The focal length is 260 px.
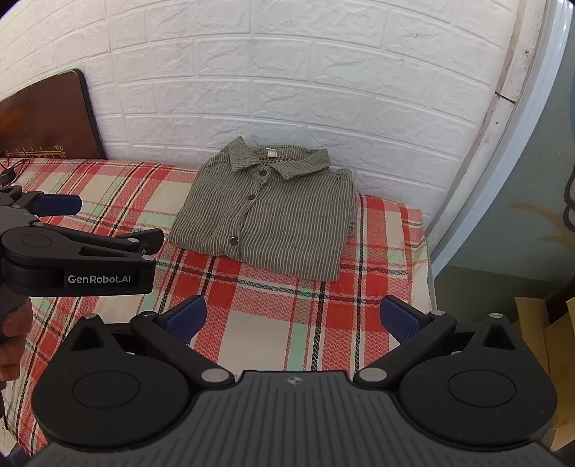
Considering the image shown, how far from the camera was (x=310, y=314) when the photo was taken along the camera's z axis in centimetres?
31.3

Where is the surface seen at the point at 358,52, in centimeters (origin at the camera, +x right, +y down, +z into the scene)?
(9.1, -25.9, 31.6)

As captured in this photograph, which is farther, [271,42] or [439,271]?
[439,271]

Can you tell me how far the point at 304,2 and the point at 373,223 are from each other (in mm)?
352

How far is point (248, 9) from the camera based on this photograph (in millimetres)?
285

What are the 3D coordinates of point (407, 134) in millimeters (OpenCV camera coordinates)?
(186, -163, 400)

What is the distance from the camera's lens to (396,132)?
402 millimetres

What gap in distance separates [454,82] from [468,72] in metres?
0.031

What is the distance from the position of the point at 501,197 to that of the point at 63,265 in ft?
2.066

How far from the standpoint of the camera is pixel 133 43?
0.324m

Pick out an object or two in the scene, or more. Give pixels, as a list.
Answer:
- thin dark cable (14, 167)

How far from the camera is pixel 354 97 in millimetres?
371

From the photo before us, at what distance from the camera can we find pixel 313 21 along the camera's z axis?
29.2 cm

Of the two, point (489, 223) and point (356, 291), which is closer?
point (356, 291)

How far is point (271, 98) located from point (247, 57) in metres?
0.079

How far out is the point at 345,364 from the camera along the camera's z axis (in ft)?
0.900

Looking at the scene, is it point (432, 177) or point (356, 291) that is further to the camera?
point (432, 177)

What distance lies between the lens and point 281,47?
32.8cm
